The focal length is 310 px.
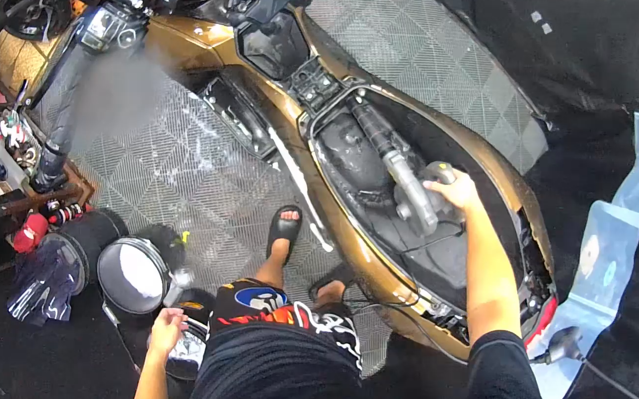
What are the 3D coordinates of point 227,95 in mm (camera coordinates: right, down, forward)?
(-319, -358, 975)

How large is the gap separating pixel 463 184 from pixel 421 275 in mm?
267

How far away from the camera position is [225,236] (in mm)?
1389

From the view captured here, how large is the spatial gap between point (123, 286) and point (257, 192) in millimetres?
763

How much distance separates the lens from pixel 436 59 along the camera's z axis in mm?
1378

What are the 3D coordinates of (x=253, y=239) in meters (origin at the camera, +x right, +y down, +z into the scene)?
(-0.314, 0.190, 1.417)

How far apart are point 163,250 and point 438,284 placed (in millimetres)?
1230

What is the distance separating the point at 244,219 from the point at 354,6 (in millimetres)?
1178

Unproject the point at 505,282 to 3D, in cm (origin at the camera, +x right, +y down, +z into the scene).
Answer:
(29.0, 13.1, 39.7)

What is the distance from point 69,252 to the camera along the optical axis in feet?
2.899

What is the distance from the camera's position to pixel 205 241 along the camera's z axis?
1378 millimetres

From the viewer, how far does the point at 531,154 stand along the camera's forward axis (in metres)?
1.589

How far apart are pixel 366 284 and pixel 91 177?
1434mm

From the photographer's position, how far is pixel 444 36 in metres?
1.370

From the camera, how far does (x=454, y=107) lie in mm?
1437

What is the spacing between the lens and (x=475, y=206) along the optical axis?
1.860ft

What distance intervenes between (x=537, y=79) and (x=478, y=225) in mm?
1538

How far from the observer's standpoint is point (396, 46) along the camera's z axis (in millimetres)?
1341
